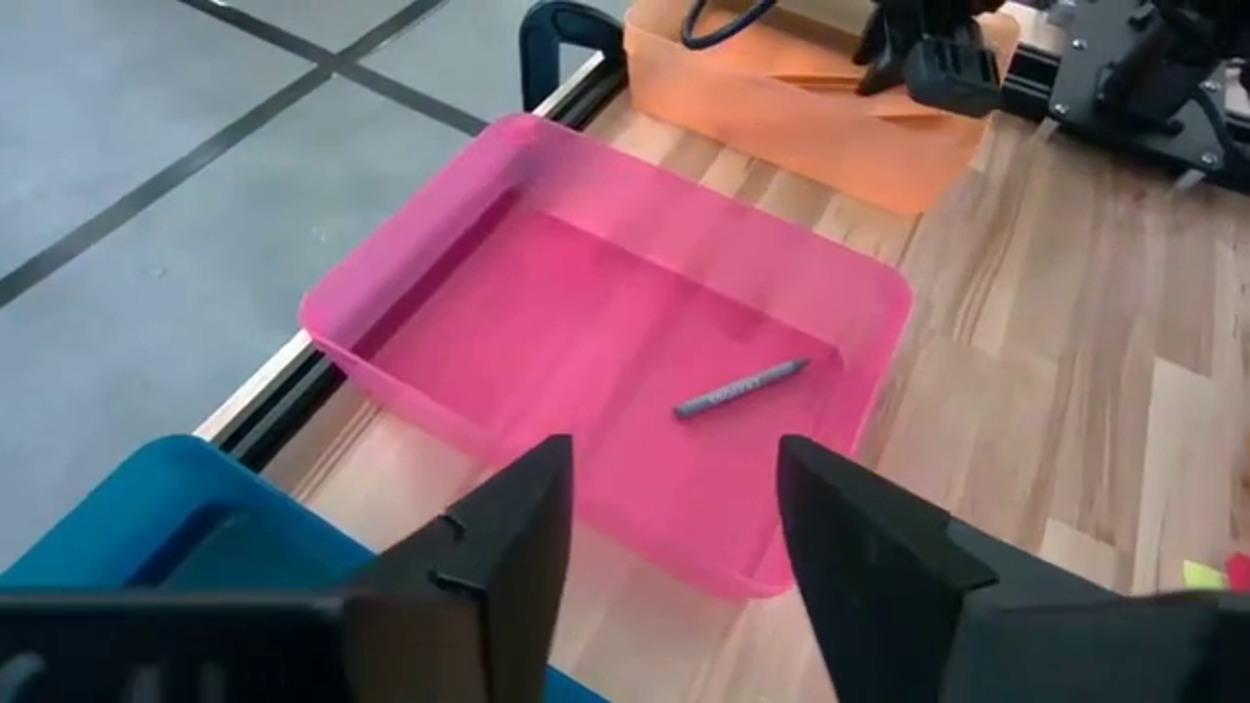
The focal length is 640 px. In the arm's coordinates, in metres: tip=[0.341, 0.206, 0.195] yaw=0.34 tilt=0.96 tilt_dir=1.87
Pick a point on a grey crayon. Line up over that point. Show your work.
Grey crayon: at (731, 391)
Going straight down, the gripper lands at: (630, 669)
Error right in the image ≈ 0.057 m
Error up in the image ≈ 0.140 m
Image right, in the arm's axes = (cos(yaw), sin(yaw)) = (cos(0.34), sin(0.34)) = (0.943, 0.333)
Image up, in the arm's axes = (-sin(yaw), cos(yaw)) = (-0.333, 0.943)
Move = error right * image right + error up * image up = 0.057 * (0.943, 0.333) + 0.140 * (-0.333, 0.943) = (0.007, 0.151) m
Goal = tip + move = (0.341, 0.206) + (0.007, 0.151) = (0.348, 0.357) m
Distance to move = sqrt(0.007^2 + 0.151^2) = 0.151 m
Lined up before the move (within 0.02 m)? 0.151 >= 0.02, so no
